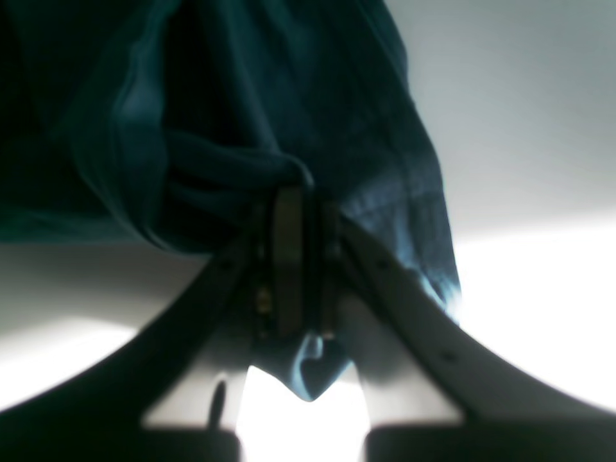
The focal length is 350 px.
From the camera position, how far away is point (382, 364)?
0.073 metres

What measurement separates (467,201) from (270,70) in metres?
0.107

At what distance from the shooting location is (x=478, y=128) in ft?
0.550

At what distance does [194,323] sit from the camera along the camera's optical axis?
0.065 metres

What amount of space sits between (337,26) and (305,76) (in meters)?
0.023

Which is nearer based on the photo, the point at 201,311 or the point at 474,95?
the point at 201,311

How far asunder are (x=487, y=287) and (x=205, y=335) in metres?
0.146

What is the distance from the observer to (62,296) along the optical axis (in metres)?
0.174

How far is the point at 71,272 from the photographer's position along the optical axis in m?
0.174

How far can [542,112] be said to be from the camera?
16.7 centimetres

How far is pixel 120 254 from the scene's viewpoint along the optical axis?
17.4 centimetres

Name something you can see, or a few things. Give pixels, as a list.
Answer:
- T-shirt (87, 96)

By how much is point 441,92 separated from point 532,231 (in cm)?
7.9

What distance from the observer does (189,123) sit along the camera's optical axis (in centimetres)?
13.9

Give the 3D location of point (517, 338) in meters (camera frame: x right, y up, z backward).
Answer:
(0.098, -0.051, -0.165)

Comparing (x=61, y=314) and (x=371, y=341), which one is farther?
(x=61, y=314)

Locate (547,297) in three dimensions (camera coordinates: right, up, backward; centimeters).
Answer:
(11.2, -3.1, -16.5)
